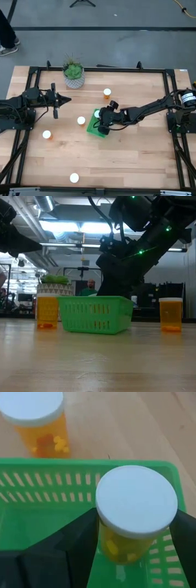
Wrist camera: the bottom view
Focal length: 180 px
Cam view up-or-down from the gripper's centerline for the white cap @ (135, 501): up
